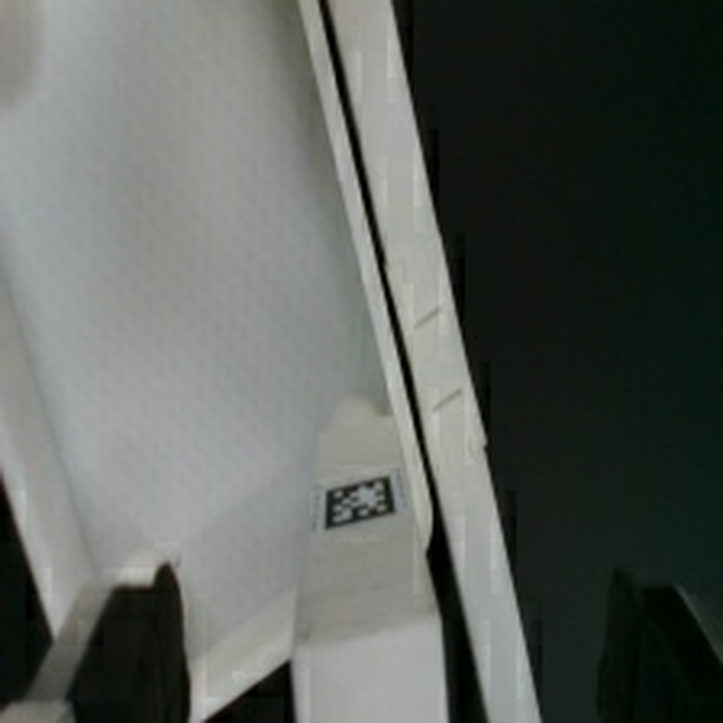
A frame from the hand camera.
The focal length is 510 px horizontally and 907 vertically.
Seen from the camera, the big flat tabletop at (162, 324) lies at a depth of 0.218 meters.
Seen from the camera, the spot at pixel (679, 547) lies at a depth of 0.237 meters.
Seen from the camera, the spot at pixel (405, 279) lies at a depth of 0.195 meters.
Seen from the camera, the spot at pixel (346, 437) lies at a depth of 0.192 meters.
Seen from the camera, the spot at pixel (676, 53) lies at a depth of 0.216 meters.
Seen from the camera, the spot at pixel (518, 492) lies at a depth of 0.232 meters.
